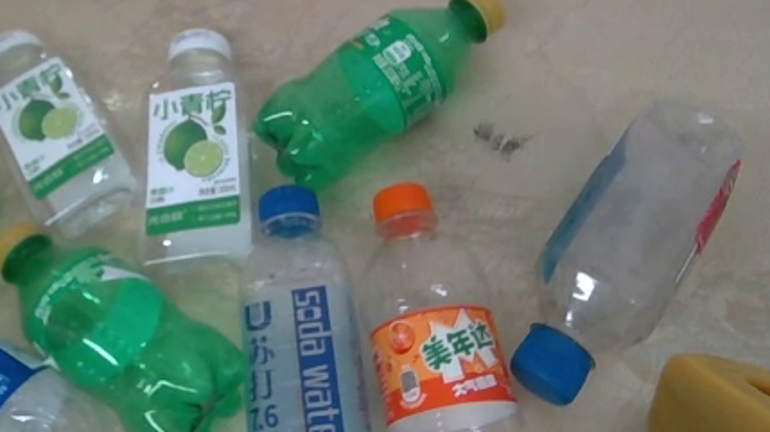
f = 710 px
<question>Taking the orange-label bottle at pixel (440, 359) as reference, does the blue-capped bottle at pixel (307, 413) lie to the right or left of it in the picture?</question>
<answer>Left.</answer>
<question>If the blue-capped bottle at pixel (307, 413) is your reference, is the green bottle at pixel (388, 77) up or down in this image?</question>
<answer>Up.</answer>
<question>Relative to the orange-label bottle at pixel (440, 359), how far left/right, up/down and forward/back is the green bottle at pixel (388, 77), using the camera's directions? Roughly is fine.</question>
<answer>Left 1 cm, up 12 cm, forward 8 cm.</answer>
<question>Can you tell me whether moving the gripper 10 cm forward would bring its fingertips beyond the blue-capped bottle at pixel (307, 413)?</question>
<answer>No.</answer>
